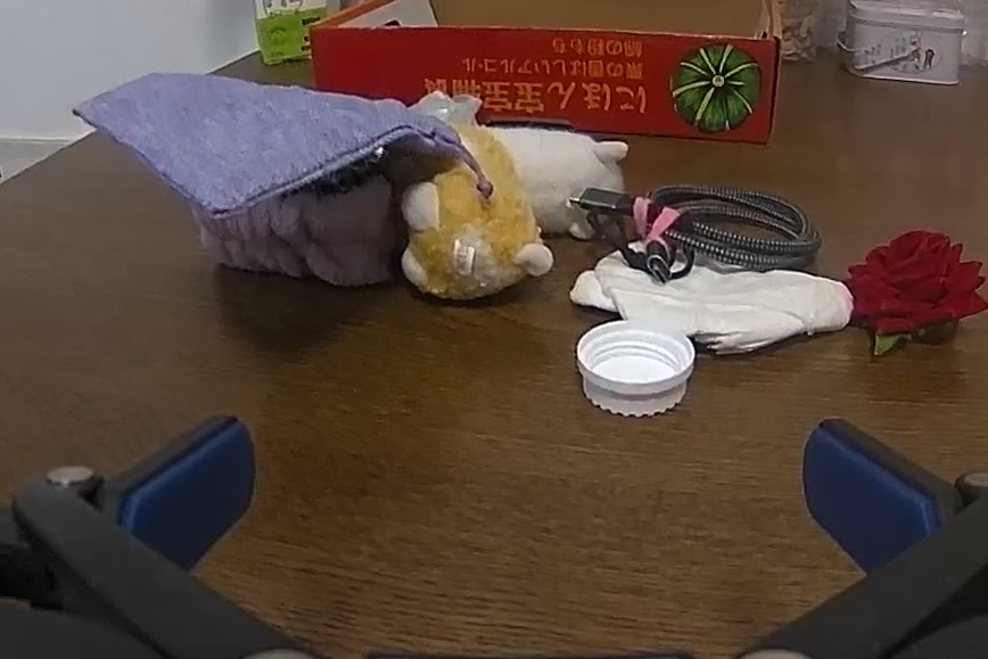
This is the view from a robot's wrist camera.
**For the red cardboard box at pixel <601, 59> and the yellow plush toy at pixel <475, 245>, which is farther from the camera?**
The red cardboard box.

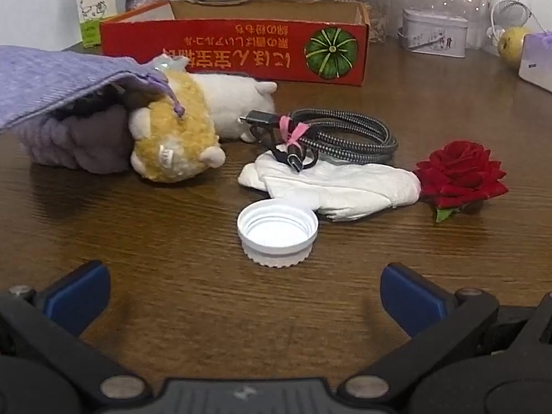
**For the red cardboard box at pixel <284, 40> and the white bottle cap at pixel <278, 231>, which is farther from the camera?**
The red cardboard box.

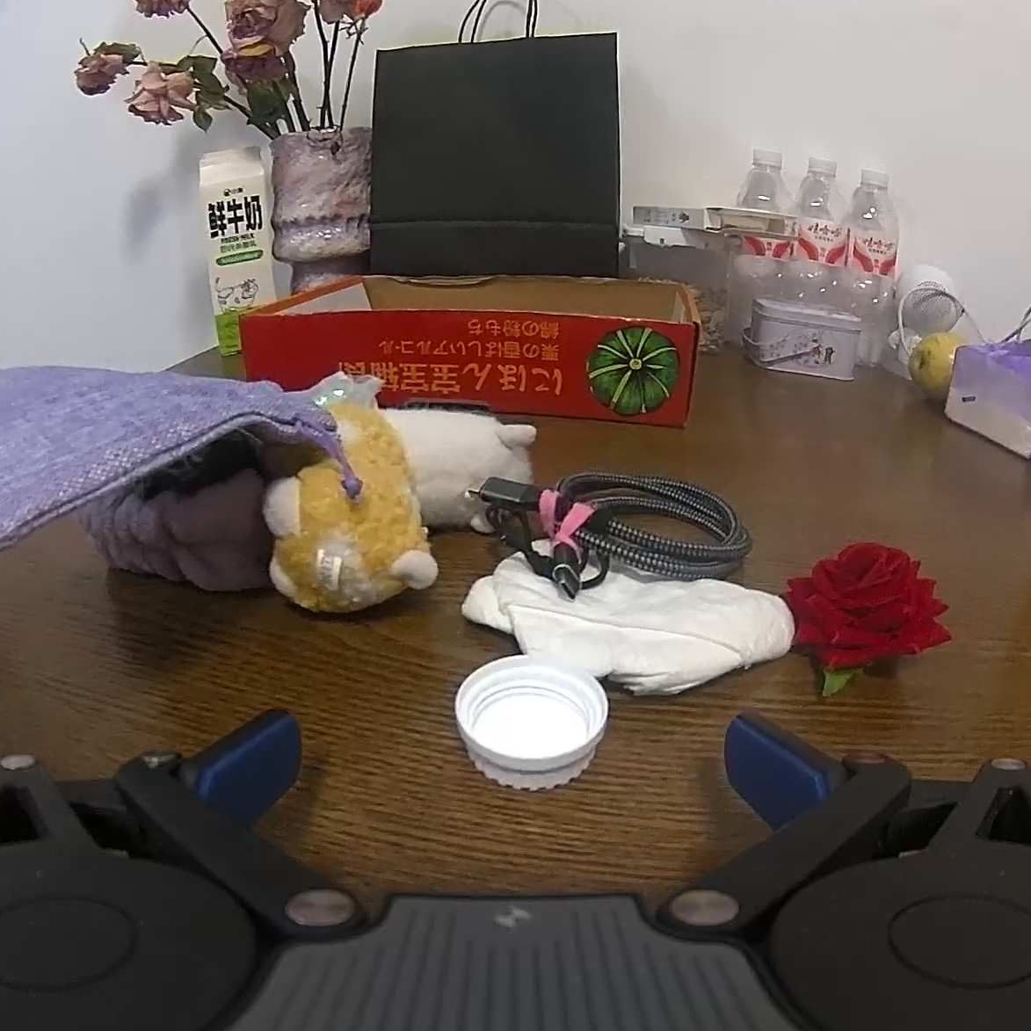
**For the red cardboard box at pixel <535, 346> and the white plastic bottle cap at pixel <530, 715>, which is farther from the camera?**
The red cardboard box.

